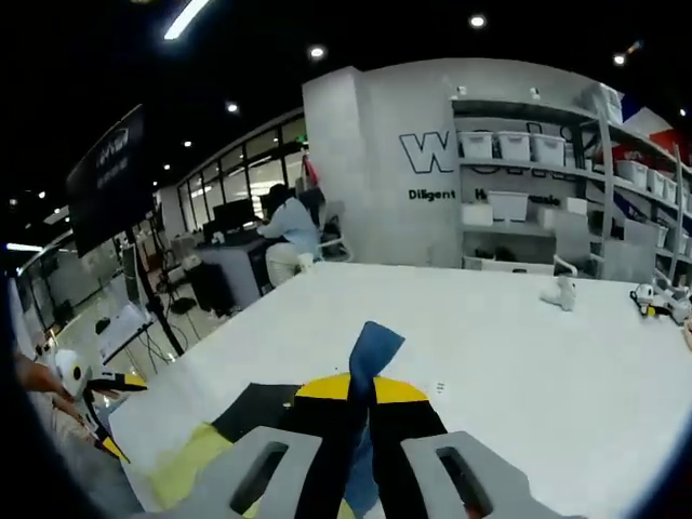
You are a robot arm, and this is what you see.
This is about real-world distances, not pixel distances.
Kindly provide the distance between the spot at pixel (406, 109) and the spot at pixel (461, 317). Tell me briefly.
About 238.7cm, straight-line.
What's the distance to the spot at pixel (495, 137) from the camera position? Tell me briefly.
That's 144.1cm.
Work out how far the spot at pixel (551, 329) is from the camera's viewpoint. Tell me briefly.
44.3cm, roughly.
